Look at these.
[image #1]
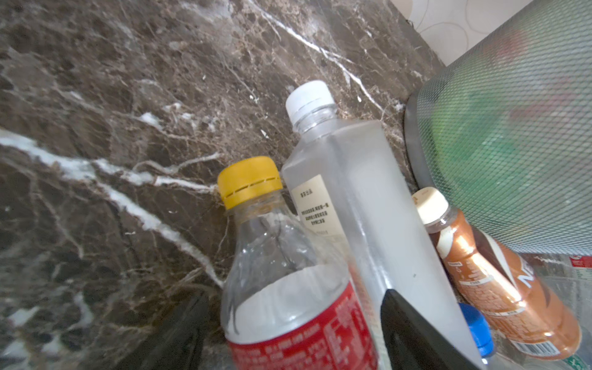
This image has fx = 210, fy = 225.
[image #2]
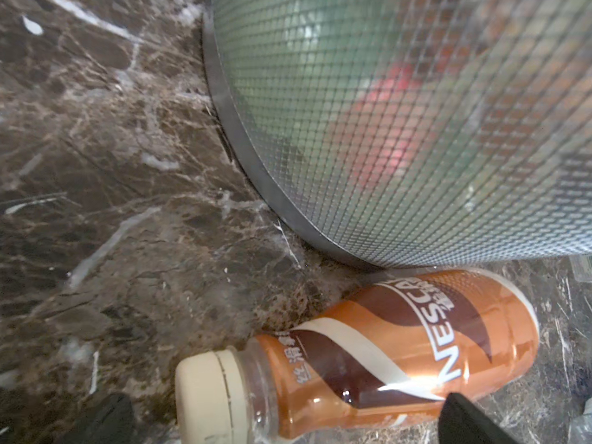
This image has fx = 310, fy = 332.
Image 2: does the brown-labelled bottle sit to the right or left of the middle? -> right
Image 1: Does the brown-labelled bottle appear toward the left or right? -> right
